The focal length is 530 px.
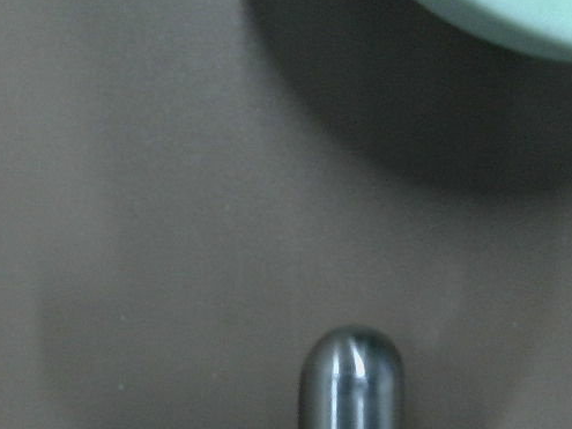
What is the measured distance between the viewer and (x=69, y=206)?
0.143 metres

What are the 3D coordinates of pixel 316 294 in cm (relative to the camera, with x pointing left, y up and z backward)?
(-0.8, -2.2, -14.4)

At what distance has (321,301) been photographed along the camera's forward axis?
144 mm

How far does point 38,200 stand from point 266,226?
0.060 metres

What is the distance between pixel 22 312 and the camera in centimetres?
14.5

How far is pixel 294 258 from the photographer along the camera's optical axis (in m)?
0.143

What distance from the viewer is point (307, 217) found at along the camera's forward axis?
0.142 meters

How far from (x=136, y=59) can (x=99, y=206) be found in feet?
0.129

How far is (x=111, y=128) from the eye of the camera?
0.141 m

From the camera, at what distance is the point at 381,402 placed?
131mm

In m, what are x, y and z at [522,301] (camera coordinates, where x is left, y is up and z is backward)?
(-0.065, -0.024, -0.143)

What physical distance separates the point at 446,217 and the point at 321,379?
54 mm

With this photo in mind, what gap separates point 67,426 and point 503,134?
0.142 meters

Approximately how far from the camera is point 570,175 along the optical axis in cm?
14.0

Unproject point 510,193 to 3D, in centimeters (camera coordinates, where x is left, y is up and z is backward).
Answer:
(-6.0, 0.6, -14.1)

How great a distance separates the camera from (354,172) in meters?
0.141

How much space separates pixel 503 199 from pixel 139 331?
0.104 m
